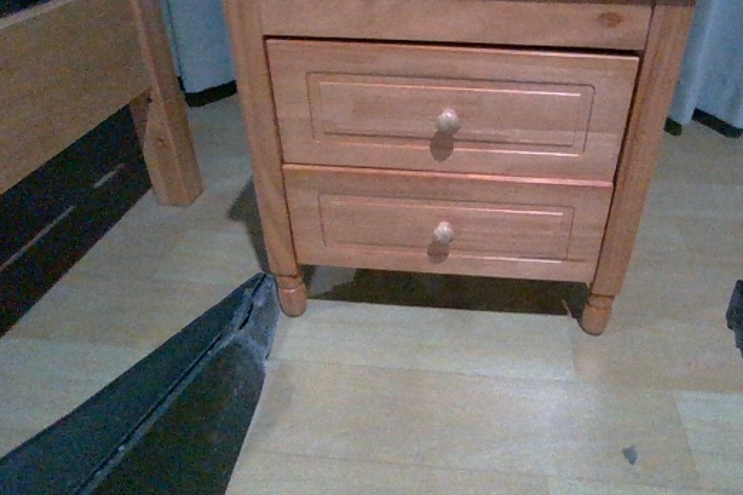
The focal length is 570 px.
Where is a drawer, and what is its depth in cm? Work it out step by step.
Pixel: (419, 107)
Opposite edges: (275, 100), (624, 118)
Apparent span = √((624 − 275)² + (118 − 100)²) = 349 px
True span ≈ 35.6 cm
Depth = focal length × true span ÷ apparent span = 570 × 35.6 ÷ 349 = 58.1 cm
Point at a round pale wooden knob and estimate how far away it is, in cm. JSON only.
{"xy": [442, 234], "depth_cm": 64.8}
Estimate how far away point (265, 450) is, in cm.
60.7
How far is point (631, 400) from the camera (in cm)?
66.0
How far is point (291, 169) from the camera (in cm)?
62.6
